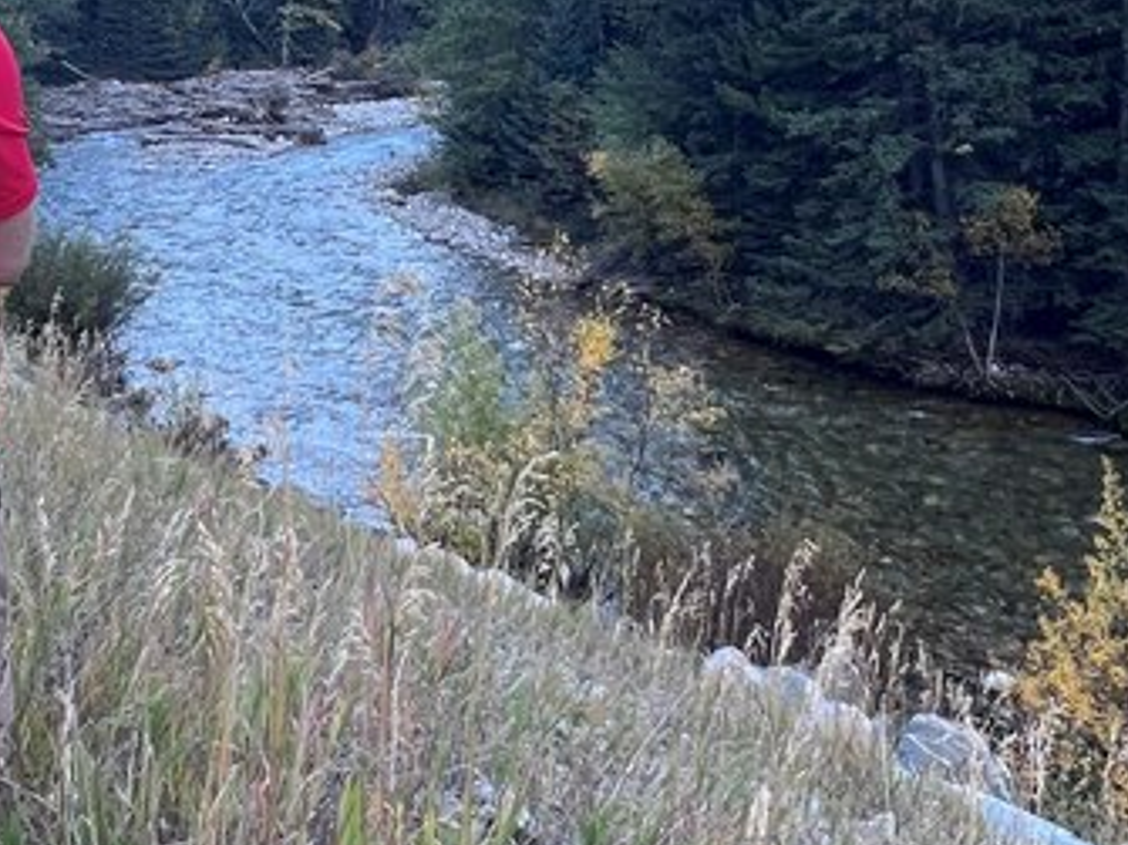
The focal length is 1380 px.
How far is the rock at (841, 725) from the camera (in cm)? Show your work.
Edge pixels: (808, 706), (888, 745)
Real size ~ 28.0 cm
Size in the image = sqrt((888 - 808)**2 + (745 - 706)**2) = 89 px
Distance from the camera = focal length * real size / size in the image = 1380 * 28.0 / 89 = 434.2 cm
